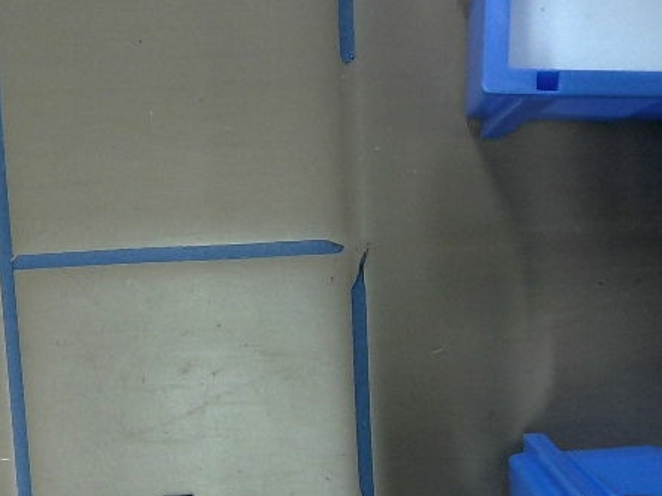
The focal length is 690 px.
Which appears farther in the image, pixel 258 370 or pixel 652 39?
pixel 258 370

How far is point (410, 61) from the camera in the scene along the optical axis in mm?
461

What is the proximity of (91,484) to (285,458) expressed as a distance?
13.8cm

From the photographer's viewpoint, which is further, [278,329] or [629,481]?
[278,329]

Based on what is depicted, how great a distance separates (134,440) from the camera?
47.4 cm

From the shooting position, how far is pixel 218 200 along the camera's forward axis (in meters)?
0.47

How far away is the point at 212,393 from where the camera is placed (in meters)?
0.47

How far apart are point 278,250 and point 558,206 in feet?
0.62

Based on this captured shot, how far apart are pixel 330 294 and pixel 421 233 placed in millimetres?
74

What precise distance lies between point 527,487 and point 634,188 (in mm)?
207

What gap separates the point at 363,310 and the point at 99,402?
0.19 metres

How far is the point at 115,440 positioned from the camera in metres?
0.47

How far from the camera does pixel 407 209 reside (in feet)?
1.52

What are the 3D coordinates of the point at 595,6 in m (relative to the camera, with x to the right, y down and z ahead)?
(0.156, -0.142, 0.413)

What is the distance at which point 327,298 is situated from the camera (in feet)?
1.53

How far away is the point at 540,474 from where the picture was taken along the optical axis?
0.41 metres

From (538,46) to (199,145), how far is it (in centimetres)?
22.4

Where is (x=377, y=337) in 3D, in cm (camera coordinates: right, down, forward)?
(3.2, 6.1, 46.5)

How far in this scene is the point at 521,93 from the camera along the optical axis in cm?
31.8

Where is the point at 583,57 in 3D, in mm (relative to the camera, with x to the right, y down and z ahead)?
(149, -112, 412)

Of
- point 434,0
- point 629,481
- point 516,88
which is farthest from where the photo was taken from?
point 434,0

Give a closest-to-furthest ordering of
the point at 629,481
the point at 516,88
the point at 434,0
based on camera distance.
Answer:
the point at 516,88 → the point at 629,481 → the point at 434,0

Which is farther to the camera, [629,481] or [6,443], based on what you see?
[6,443]
